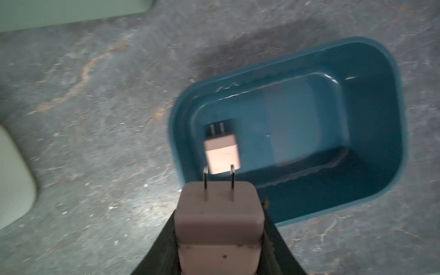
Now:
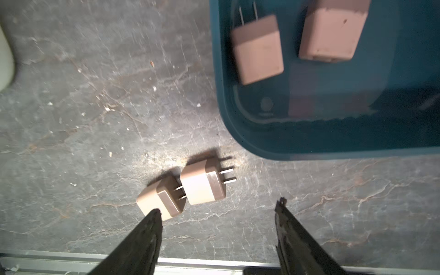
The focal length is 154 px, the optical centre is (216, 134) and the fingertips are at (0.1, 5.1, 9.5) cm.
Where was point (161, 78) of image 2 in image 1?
[150, 177]
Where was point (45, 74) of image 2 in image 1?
[60, 192]
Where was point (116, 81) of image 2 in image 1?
[116, 185]
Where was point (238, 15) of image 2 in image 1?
[209, 130]
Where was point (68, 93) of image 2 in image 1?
[78, 202]
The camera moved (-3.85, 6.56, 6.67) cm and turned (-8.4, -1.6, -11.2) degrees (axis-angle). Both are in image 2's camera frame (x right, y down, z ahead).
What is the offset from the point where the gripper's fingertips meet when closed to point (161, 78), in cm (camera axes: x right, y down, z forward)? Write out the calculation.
In image 1: (150, 177)
Lens distortion: small, but non-square pixels can throw off triangulation
Depth by eye ≈ 17.5 cm
Right of the camera ≈ -6.3 cm
Down from the camera ≈ -5.9 cm
From the fingertips = (right, down, depth) - fingertips = (-6.3, -5.9, 17.5) - (0.1, 5.1, 9.5) = (-6.4, -11.0, 8.0) cm
Between the fingers? no
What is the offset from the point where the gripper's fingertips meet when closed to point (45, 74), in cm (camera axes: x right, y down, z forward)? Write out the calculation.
In image 1: (60, 192)
Lens distortion: small, but non-square pixels can throw off triangulation
Depth by eye ≈ 18.0 cm
Right of the camera ≈ -20.1 cm
Down from the camera ≈ -6.5 cm
From the fingertips = (right, down, depth) - fingertips = (-20.1, -6.5, 18.0) - (0.1, 5.1, 9.5) = (-20.2, -11.6, 8.5) cm
Between the fingers? no
